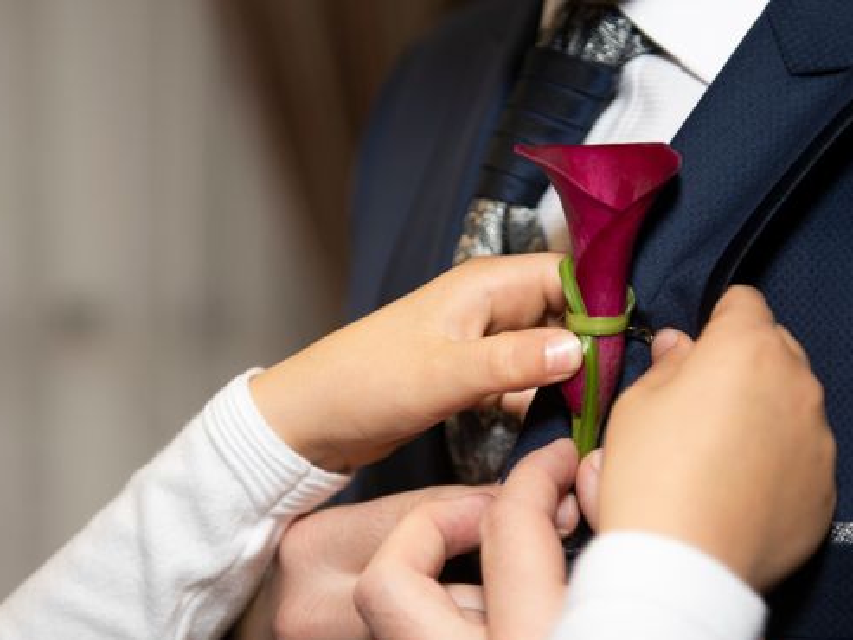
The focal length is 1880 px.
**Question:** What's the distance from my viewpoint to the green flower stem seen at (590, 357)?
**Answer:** about 0.617 meters

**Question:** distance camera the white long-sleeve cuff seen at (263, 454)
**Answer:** about 0.650 meters

